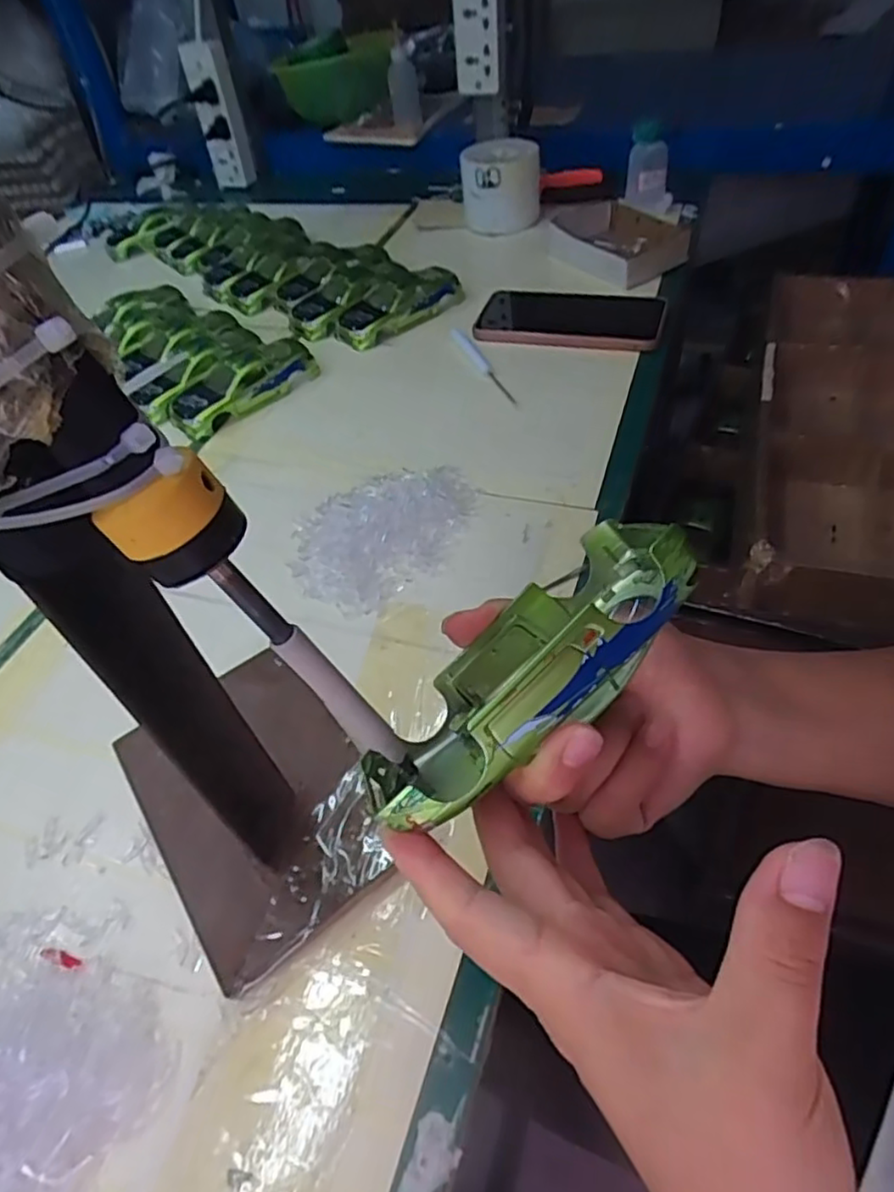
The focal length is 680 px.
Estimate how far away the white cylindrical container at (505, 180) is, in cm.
74.0
